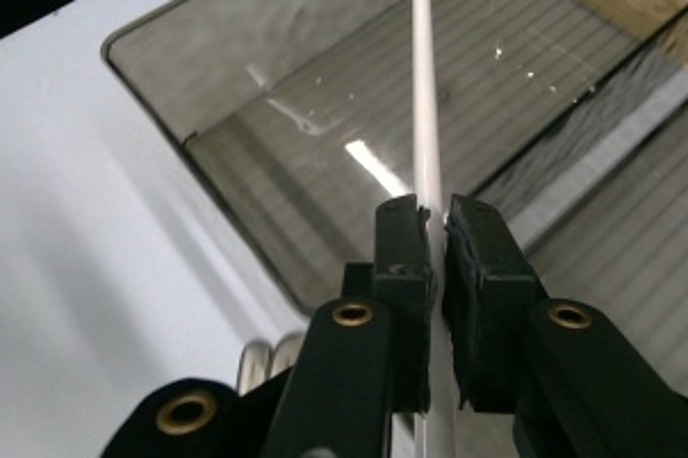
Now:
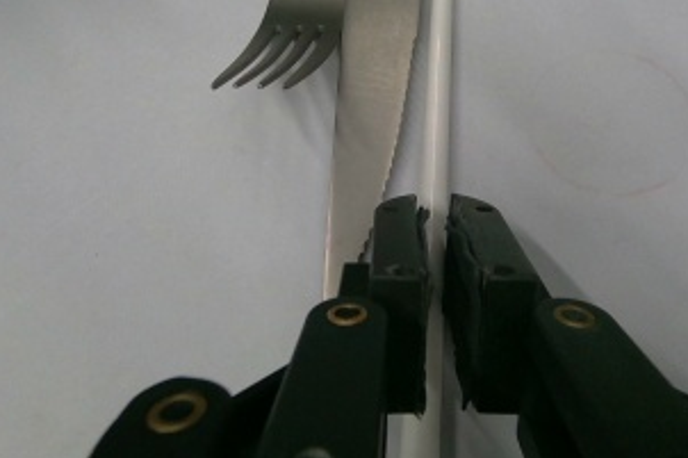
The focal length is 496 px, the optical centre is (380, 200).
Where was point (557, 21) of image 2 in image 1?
out of view
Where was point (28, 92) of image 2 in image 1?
out of view
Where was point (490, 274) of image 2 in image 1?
on the gripper
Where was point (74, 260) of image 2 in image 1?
out of view
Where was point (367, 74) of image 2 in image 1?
out of view
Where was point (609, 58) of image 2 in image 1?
out of view
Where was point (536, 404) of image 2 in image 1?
on the gripper
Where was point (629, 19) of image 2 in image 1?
out of view
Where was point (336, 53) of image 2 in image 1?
out of view
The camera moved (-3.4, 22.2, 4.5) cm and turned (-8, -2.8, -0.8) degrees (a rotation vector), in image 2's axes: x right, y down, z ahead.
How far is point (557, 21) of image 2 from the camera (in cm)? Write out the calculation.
In image 1: out of view, so can't triangulate
Depth ≈ 12.9 cm
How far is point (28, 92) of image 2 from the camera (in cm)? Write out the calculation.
In image 1: out of view, so can't triangulate
Depth ≈ 14.1 cm
